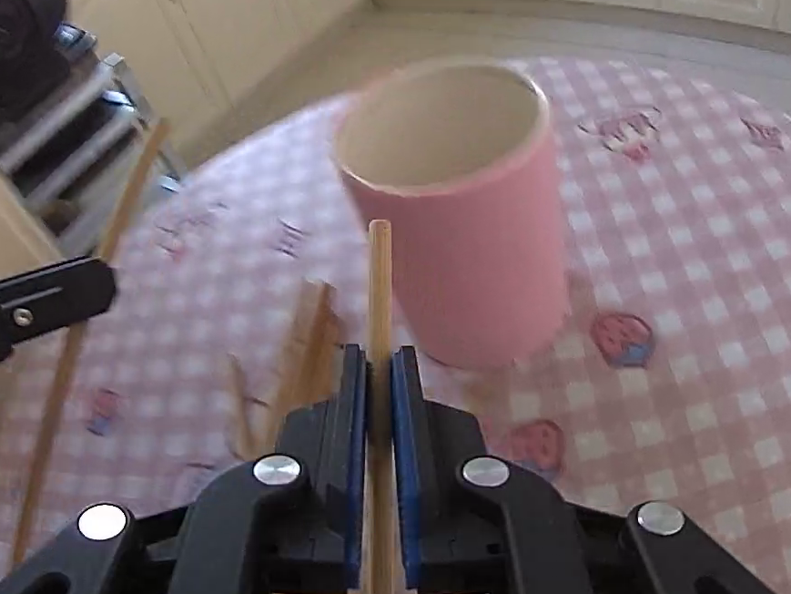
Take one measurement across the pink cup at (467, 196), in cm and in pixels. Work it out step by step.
True size ≈ 12.9 cm
Endpoints: (414, 64), (530, 353)
Apparent size = √((530 - 414)² + (353 - 64)²) = 311 px
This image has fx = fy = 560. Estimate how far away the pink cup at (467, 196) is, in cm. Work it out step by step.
Distance from the camera = focal length · true size / apparent size = 560 · 12.9 / 311 = 23.2 cm
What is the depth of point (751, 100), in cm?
29.6
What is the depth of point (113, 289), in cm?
17.7
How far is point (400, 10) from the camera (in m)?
2.208
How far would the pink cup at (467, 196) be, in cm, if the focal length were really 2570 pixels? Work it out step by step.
Distance from the camera = focal length · true size / apparent size = 2570 · 12.9 / 311 = 106.6 cm
